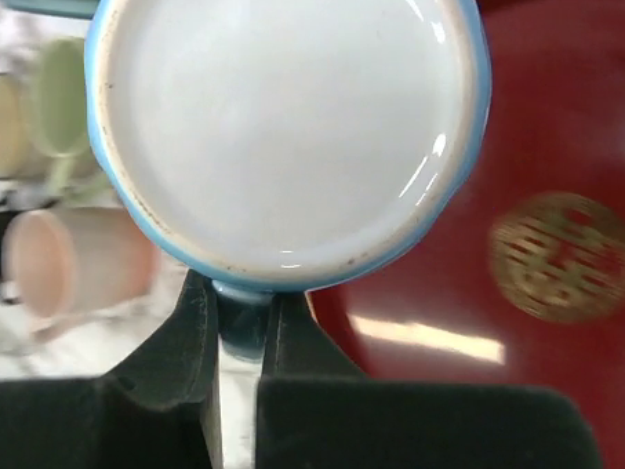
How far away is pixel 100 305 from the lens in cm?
42.9

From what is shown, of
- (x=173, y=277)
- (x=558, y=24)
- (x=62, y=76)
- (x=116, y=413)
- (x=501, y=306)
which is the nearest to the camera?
(x=116, y=413)

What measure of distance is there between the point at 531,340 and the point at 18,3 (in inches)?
17.25

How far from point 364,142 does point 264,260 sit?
30 mm

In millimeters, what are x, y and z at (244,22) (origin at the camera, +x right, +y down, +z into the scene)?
(-13, -41, 101)

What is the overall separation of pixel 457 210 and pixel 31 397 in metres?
0.313

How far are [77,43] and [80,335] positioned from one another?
0.295 m

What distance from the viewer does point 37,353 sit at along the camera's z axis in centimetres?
57.4

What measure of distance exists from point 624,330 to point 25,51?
1.900 feet

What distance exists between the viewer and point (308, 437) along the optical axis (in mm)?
32

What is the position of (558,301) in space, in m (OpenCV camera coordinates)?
(0.133, 0.036, 0.304)

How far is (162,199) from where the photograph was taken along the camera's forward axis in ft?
0.352

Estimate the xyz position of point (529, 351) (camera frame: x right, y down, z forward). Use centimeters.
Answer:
(12.1, 6.5, 31.4)

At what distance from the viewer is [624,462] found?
29.6 cm

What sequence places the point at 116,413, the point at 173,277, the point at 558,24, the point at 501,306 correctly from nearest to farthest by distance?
the point at 116,413
the point at 558,24
the point at 501,306
the point at 173,277

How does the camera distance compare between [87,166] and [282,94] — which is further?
[87,166]

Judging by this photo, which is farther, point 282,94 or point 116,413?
point 282,94

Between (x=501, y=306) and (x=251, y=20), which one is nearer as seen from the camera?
(x=251, y=20)

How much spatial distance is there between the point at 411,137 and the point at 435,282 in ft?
0.804

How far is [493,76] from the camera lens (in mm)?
309

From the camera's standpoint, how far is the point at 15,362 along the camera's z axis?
0.598 meters

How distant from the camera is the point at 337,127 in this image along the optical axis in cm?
10.4

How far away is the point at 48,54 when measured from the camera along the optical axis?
0.384m
